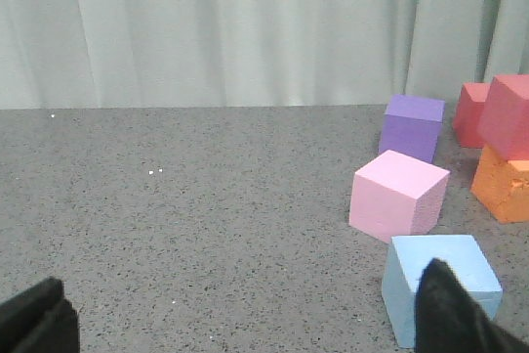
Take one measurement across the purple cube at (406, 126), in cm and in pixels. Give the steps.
Real size ≈ 6.0 cm
Opposite edges: (384, 122), (440, 132)
Size in the image = √((440 − 384)² + (132 − 122)²) = 57 px
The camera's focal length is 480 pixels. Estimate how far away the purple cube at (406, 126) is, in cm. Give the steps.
Depth = focal length × real size ÷ size in the image = 480 × 6.0 ÷ 57 = 50.5 cm
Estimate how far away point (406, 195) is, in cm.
40.4
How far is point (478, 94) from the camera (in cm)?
57.5
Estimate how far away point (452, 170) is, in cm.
54.8
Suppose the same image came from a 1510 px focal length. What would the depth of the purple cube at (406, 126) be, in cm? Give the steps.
Depth = focal length × real size ÷ size in the image = 1510 × 6.0 ÷ 57 = 158.9 cm
